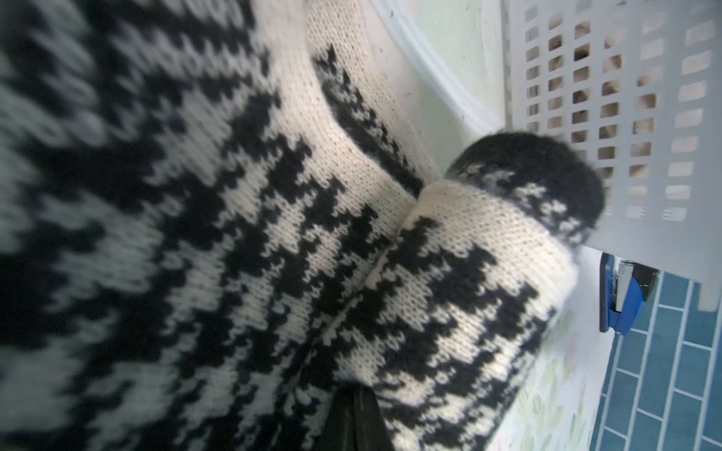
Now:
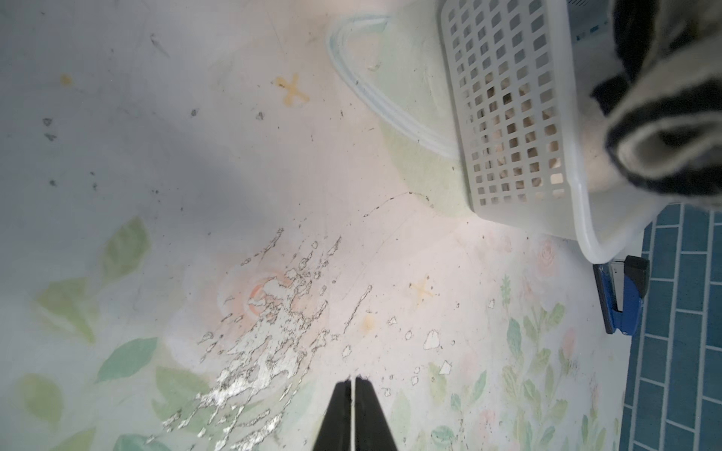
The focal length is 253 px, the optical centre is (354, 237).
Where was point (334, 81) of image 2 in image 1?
[357, 5]
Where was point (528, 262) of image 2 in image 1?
hidden
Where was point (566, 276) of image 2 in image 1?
[579, 280]
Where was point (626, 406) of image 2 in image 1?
[602, 395]
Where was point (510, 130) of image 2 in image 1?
[606, 112]
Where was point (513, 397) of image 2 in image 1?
[524, 416]
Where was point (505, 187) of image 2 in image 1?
hidden
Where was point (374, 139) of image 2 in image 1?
[409, 111]
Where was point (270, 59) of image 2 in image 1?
out of view
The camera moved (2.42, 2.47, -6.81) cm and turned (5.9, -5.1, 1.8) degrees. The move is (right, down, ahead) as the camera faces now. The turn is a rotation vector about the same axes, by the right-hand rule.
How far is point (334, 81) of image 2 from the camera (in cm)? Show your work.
In image 1: (357, 5)
Lens distortion: small, but non-square pixels can throw off triangulation
Depth ≈ 19.0 cm
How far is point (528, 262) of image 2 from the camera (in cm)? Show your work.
In image 1: hidden, so can't triangulate
Depth ≈ 33.2 cm
